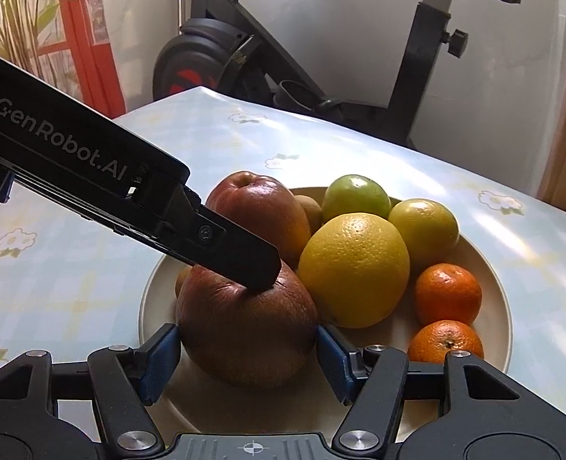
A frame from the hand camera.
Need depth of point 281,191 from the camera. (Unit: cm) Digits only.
21.3
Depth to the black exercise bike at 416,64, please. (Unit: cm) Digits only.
67.6
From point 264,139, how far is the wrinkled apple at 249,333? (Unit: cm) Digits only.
33.3
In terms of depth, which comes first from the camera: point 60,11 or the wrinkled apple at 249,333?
wrinkled apple at 249,333
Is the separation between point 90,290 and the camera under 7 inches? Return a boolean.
false
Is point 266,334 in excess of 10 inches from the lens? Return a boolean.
false
